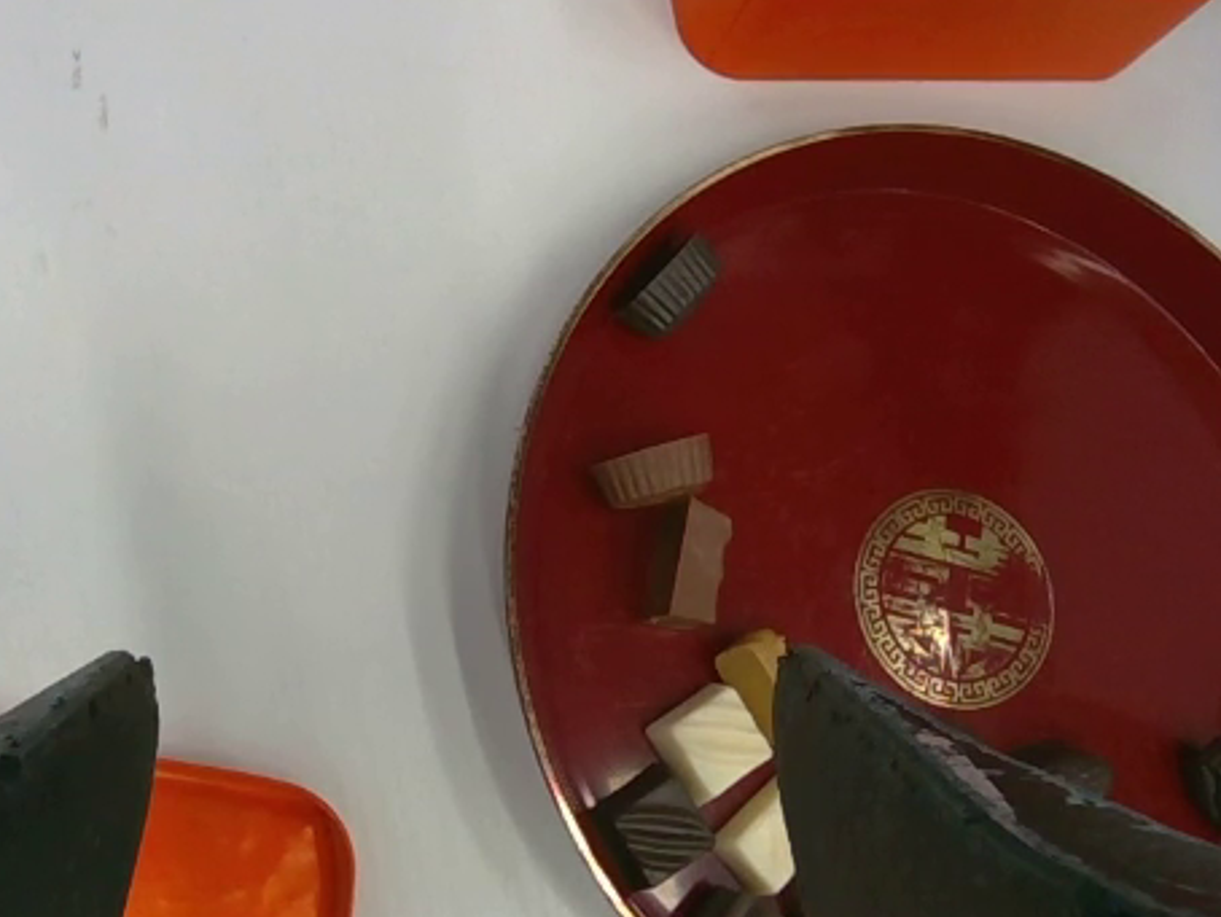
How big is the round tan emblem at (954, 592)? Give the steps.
Real size ≈ 6.9 cm
Edges: (954, 493), (954, 708)
Size in the image = 708 − 493 = 215 px
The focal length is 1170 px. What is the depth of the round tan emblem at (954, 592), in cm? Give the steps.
Depth = focal length × real size ÷ size in the image = 1170 × 6.9 ÷ 215 = 37.5 cm
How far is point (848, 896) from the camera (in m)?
0.117
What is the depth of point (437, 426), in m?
0.346
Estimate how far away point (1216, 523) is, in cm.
39.1
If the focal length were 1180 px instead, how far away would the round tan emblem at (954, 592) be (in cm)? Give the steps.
Depth = focal length × real size ÷ size in the image = 1180 × 6.9 ÷ 215 = 37.9 cm
